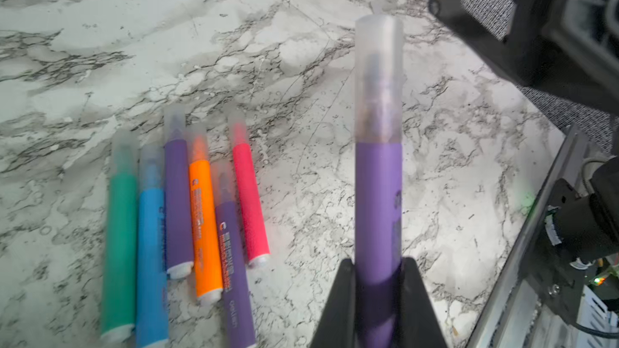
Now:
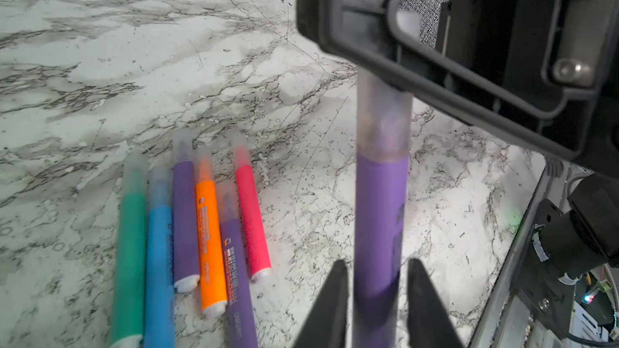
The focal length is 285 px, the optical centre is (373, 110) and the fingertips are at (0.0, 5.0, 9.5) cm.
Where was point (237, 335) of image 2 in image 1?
[233, 324]
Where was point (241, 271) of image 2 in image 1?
[237, 257]
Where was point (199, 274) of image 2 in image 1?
[193, 261]
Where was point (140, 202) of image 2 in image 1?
[130, 183]
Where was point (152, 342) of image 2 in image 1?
[145, 330]
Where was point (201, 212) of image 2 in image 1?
[195, 195]
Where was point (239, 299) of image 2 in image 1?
[234, 287]
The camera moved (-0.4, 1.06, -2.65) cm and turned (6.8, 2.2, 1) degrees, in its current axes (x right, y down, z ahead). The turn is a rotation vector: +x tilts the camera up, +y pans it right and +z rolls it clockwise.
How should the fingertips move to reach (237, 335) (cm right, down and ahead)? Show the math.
In image 1: (233, 324)
Lens distortion: small
Without the rotation = (233, 324) rotated by (-6.8, -2.2, -1) degrees = (208, 391)
Shift in y = 391 - 335 = 56 px
Pixels from centre = 391 - 110 = 281 px
Depth = (focal length × move down - pixels from centre × move ahead) / shift = (285 × 1.06 - 281 × (-2.65)) / 56 = (302.1 - (-744.65)) / 56 = 1046.75 / 56 = 18.7 cm
Right of the camera ≈ -9.1 cm
Down from the camera ≈ 13.8 cm
Offset = (right, down, depth) - fingertips = (-9.1, 13.8, 18.7) - (0.0, 5.0, 9.5) = (-9.1, 8.8, 9.2) cm
Is that point where the fingertips would close? no
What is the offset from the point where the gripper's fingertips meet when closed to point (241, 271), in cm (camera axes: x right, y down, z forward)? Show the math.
In image 1: (237, 257)
Lens distortion: small
Without the rotation = (237, 257) rotated by (-6.8, -2.2, -1) degrees = (216, 309)
Shift in y = 309 - 271 = 38 px
Pixels from centre = 309 - 110 = 199 px
Depth = (focal length × move down - pixels from centre × move ahead) / shift = (285 × 1.06 - 199 × (-2.65)) / 38 = (302.1 - (-527.35)) / 38 = 829.45 / 38 = 21.8 cm
Right of the camera ≈ -10.2 cm
Down from the camera ≈ 11.6 cm
Offset = (right, down, depth) - fingertips = (-10.2, 11.6, 21.8) - (0.0, 5.0, 9.5) = (-10.2, 6.6, 12.3) cm
Is that point where the fingertips would close? no
